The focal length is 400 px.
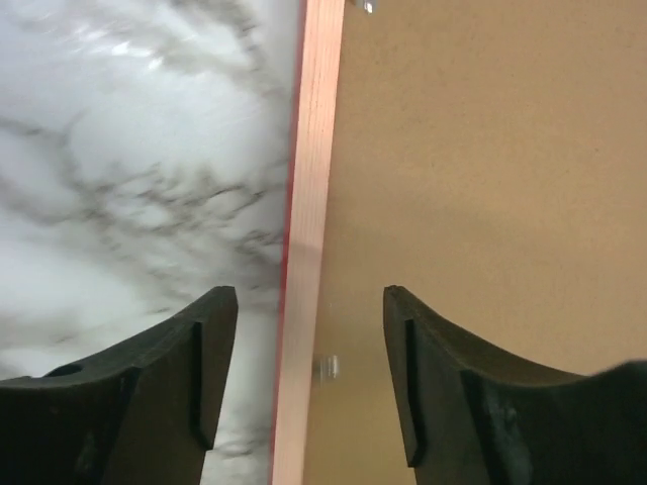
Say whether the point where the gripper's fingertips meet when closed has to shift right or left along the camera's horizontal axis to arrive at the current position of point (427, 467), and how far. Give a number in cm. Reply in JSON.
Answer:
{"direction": "right", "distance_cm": 3.0}

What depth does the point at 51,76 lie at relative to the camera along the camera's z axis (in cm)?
17.7

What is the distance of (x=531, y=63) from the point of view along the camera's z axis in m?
0.21

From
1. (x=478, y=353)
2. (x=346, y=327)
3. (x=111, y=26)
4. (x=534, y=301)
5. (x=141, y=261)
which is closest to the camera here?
(x=478, y=353)

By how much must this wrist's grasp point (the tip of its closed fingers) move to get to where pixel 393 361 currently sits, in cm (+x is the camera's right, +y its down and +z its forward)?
(2.8, 1.9, -1.8)

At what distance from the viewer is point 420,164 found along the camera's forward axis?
0.709 ft

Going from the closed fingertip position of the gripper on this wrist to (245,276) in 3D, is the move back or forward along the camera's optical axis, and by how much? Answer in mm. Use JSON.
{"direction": "forward", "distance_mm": 68}

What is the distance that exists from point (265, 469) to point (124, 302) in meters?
0.14

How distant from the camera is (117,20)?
177 millimetres

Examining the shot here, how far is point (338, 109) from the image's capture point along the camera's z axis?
201 millimetres

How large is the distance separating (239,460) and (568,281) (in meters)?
0.24

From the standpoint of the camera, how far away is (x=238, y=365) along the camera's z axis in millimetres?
229

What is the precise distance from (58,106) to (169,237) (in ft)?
0.25

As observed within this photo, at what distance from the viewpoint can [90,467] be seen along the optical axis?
0.202 ft

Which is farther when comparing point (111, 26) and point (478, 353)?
point (111, 26)

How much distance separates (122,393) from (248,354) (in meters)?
0.17

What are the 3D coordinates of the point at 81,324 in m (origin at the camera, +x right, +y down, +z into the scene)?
(-0.129, 0.042, 0.207)

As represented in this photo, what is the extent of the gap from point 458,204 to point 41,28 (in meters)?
0.22

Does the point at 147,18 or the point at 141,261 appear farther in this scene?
the point at 141,261

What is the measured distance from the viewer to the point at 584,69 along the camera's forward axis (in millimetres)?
220

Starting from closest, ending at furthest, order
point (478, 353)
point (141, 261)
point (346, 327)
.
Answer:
1. point (478, 353)
2. point (141, 261)
3. point (346, 327)

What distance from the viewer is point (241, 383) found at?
0.23 meters

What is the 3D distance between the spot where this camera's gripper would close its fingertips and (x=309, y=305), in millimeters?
68

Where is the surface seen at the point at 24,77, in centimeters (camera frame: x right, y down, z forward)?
(-13.5, -7.5, 17.5)

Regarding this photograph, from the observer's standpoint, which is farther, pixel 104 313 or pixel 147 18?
pixel 104 313

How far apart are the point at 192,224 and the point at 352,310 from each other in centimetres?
10.0

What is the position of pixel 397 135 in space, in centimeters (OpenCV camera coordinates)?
(3.8, -5.8, 21.0)
